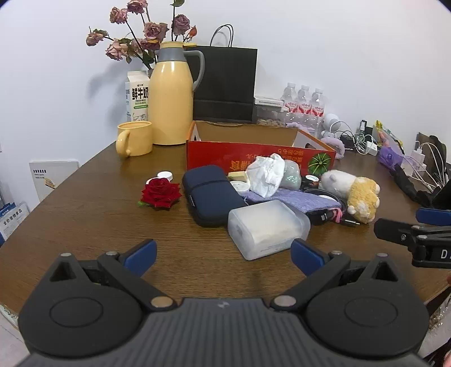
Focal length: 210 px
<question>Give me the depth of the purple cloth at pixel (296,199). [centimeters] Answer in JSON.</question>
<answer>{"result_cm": 25.9}</answer>
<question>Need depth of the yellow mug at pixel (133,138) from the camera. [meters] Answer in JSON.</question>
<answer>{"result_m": 0.476}</answer>
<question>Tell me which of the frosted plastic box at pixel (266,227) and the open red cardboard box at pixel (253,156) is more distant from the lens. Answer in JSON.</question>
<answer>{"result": "open red cardboard box"}</answer>
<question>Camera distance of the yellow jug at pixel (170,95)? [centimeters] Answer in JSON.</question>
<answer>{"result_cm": 52.5}</answer>
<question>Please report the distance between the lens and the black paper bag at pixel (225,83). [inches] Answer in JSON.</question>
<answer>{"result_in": 25.8}</answer>
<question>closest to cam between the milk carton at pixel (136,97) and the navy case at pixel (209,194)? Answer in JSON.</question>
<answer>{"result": "navy case"}</answer>
